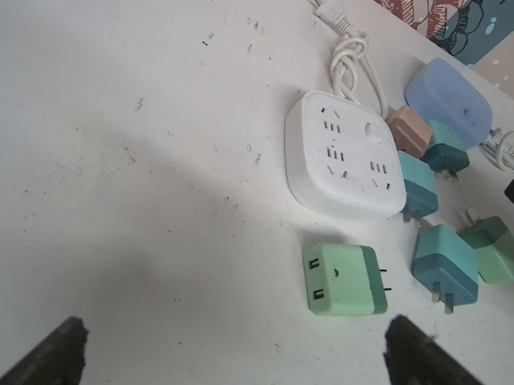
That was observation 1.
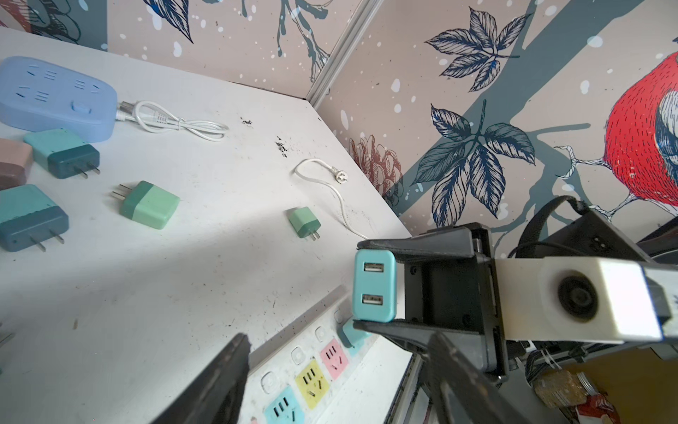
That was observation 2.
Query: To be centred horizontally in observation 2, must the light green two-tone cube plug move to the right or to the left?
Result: right
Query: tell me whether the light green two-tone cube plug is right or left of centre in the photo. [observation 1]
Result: right
